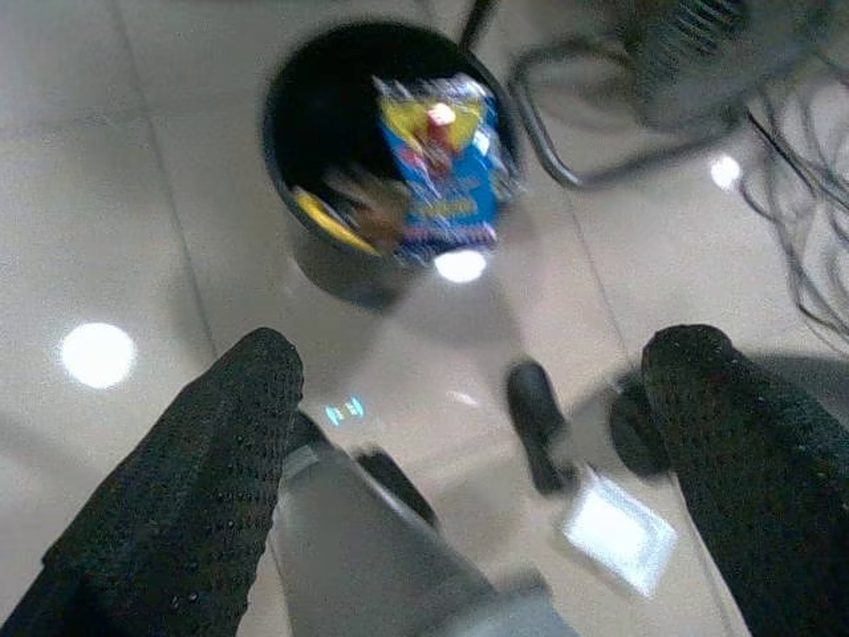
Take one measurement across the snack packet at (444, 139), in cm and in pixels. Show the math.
Physical size ≈ 15.4 cm
Endpoints: (437, 79), (457, 246)
Size in pixels = √((457 - 437)² + (246 - 79)²) = 168 px
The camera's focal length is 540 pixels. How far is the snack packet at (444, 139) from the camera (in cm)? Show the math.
Depth = focal length · physical size / size in pixels = 540 · 15.4 / 168 = 49.5 cm
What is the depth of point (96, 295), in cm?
62.5
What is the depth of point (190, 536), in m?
0.061
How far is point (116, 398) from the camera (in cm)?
61.1
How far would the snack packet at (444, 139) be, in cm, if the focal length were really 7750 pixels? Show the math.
Depth = focal length · physical size / size in pixels = 7750 · 15.4 / 168 = 710.4 cm
